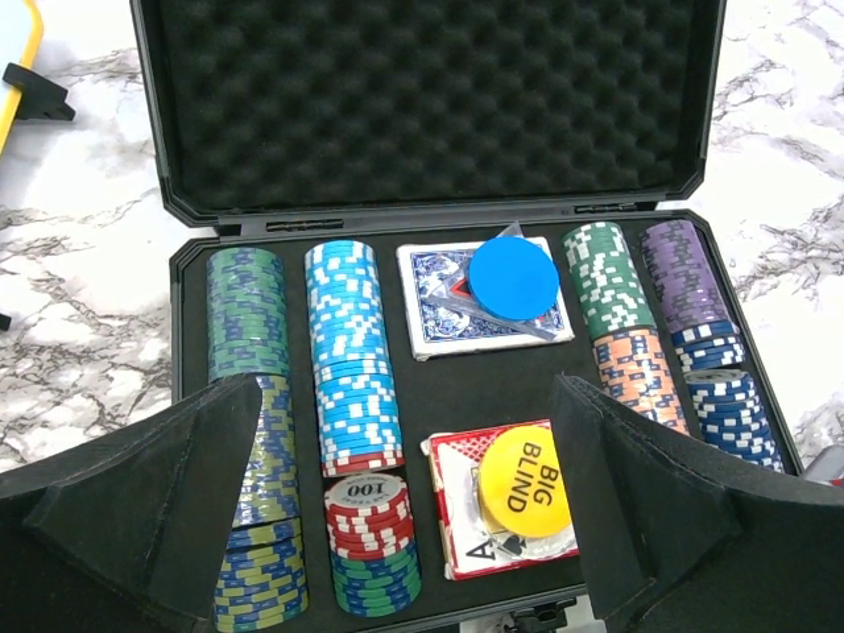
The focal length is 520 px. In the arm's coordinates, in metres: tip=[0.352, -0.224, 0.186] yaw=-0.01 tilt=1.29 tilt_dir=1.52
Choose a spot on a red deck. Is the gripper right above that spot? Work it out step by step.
Red deck: at (462, 541)
Where the gripper would land: (376, 448)
Offset right in the image ≈ 0.042 m
Offset up in the image ≈ -0.040 m
Image right, in the arm's axes = (cos(yaw), sin(yaw)) = (cos(-0.01), sin(-0.01)) = (1.000, -0.010)
Image up, in the arm's axes = (-sin(yaw), cos(yaw)) = (0.010, 1.000)
Move = offset right × image right + offset up × image up = 0.042 × (1.000, -0.010) + (-0.040) × (0.010, 1.000) = (0.042, -0.040) m
New position = tip + move = (0.352, -0.224) + (0.042, -0.040) = (0.394, -0.264) m
Length of the move = √(0.042² + (-0.040)²) = 0.058 m
Lined up (within 0.02 m)? 0.058 ≥ 0.02, so no
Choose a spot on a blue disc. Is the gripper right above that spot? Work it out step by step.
Blue disc: at (513, 277)
Where the gripper would land: (376, 448)
Offset right in the image ≈ 0.069 m
Offset up in the image ≈ 0.091 m
Image right, in the arm's axes = (cos(yaw), sin(yaw)) = (cos(-0.01), sin(-0.01)) = (1.000, -0.010)
Image up, in the arm's axes = (-sin(yaw), cos(yaw)) = (0.010, 1.000)
Move = offset right × image right + offset up × image up = 0.069 × (1.000, -0.010) + 0.091 × (0.010, 1.000) = (0.070, 0.090) m
New position = tip + move = (0.352, -0.224) + (0.070, 0.090) = (0.422, -0.134) m
Length of the move = √(0.070² + 0.090²) = 0.114 m
Lined up (within 0.02 m)? 0.114 ≥ 0.02, so no
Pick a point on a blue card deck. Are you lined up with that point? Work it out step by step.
Blue card deck: at (435, 303)
Where the gripper would land: (376, 448)
Offset right in the image ≈ 0.029 m
Offset up in the image ≈ 0.079 m
Image right, in the arm's axes = (cos(yaw), sin(yaw)) = (cos(-0.01), sin(-0.01)) = (1.000, -0.010)
Image up, in the arm's axes = (-sin(yaw), cos(yaw)) = (0.010, 1.000)
Move = offset right × image right + offset up × image up = 0.029 × (1.000, -0.010) + 0.079 × (0.010, 1.000) = (0.030, 0.079) m
New position = tip + move = (0.352, -0.224) + (0.030, 0.079) = (0.382, -0.145) m
Length of the move = √(0.030² + 0.079²) = 0.085 m
Lined up (within 0.02 m)? 0.085 ≥ 0.02, so no
